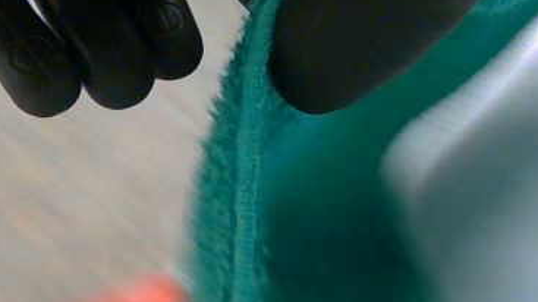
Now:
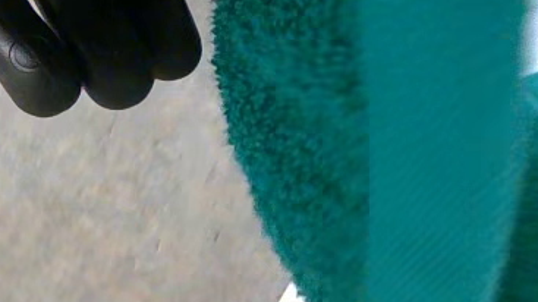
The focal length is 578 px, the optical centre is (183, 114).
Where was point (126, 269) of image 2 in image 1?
[33, 196]
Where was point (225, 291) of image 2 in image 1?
[125, 242]
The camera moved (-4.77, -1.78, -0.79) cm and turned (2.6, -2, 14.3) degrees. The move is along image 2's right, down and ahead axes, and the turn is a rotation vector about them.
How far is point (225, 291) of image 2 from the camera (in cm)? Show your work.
Match in image 1: (125, 242)
Lens distortion: small
Without the rotation = (125, 242) rotated by (-2.6, 2, -14.3) degrees = (182, 277)
Disparity in x = 182 - 225 = -43 px
Pixels from centre = 182 - 183 = -1 px
Depth = (focal length * move right - pixels from centre * move ahead) / disparity = (578 * (-4.77) - (-1) * (-0.79)) / (-43) = (-2757.06 - 0.79) / (-43) = -2757.85 / (-43) = 64.1 cm
